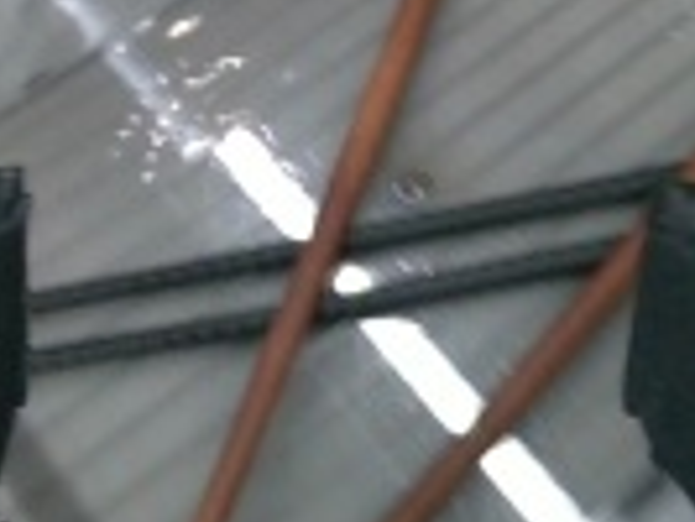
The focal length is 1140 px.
Operator: Which one's further back, the surface at <687, 39> or the surface at <587, 435>?
Robot: the surface at <687, 39>
Operator: How far into the scene is the surface at <305, 441>, counting from the camera? A rough figure will do. Spell it out.
Robot: nine inches
Operator: Please tell me the depth of the surface at <316, 258> as seen from the camera. A rough figure will do. Spell it out.
Robot: nine inches
Operator: Give me the depth of the surface at <169, 451>. A rough figure will do. Spell it out.
Robot: nine inches
Operator: Work out how far the surface at <483, 86> is from the camera's viewpoint. A rough figure will do. Spell it out.
Robot: ten inches
Operator: Find the depth of the surface at <431, 133>. A rough figure will do. Spell it out.
Robot: ten inches
Operator: Determine the distance from the surface at <431, 133> to the surface at <305, 441>. A rough figure will do. Spell it out.
Robot: three inches
